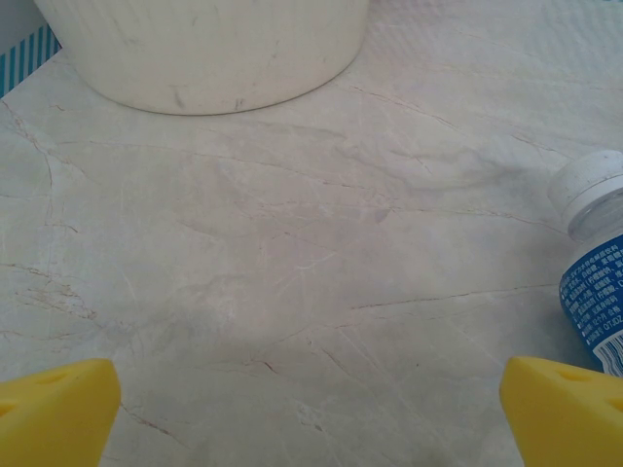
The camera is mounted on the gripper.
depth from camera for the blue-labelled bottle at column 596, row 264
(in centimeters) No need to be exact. 12 centimeters
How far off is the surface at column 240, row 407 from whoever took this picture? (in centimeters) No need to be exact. 13 centimeters
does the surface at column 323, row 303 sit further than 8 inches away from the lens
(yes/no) No
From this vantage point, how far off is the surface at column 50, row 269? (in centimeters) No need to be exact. 17 centimeters
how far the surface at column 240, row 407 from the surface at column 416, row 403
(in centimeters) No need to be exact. 6 centimeters
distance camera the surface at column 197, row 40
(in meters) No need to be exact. 0.19 meters
